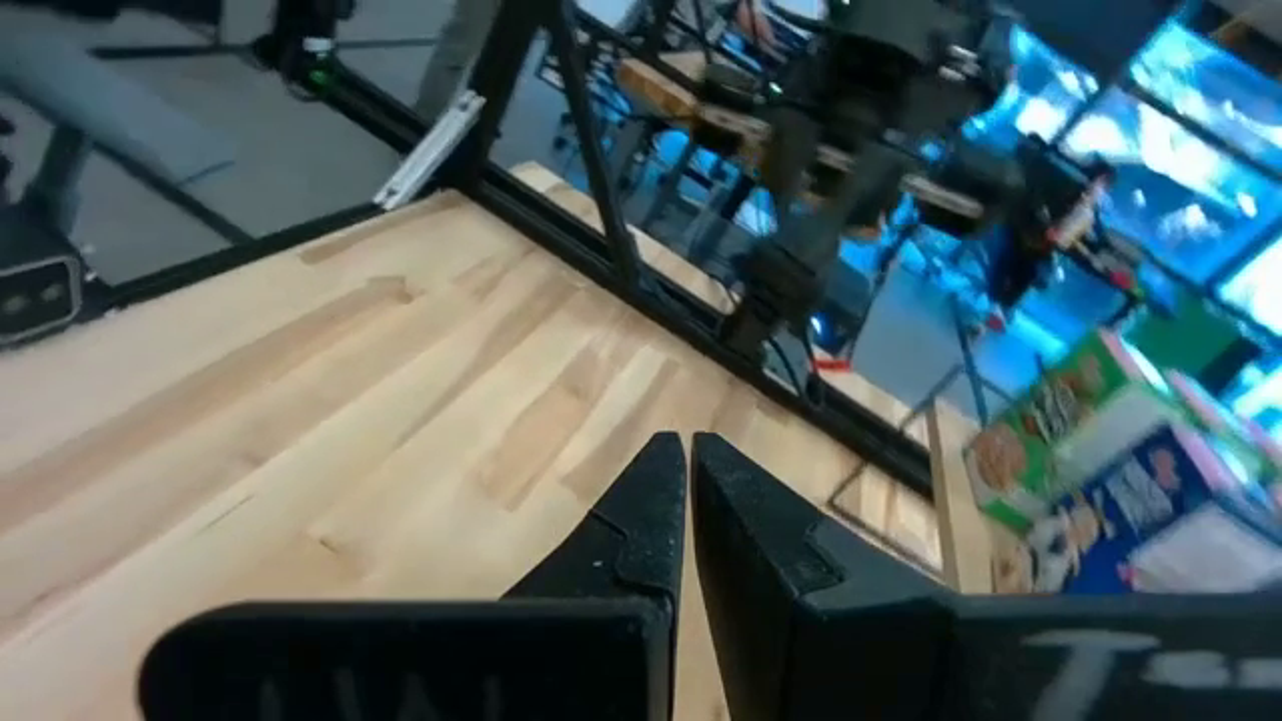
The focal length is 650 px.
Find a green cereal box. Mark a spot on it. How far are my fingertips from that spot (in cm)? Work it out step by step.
Where the fingertips would meet: at (702, 470), depth ~ 10.9 cm
Green cereal box: at (1096, 403), depth ~ 37.8 cm
Forward = object depth - fingertip depth = 37.8 - 10.9 = 26.9 cm
Right of the fingertips ~ 25.8 cm
Down from the fingertips ~ 0.8 cm
Distance = sqrt(forward**2 + right**2 + down**2) = sqrt(26.9**2 + 25.8**2 + 0.8**2) = 37.3 cm
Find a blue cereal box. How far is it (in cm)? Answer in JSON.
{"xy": [1168, 527], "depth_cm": 27.9}
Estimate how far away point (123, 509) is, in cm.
32.1
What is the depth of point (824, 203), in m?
0.375
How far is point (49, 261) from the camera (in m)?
0.346
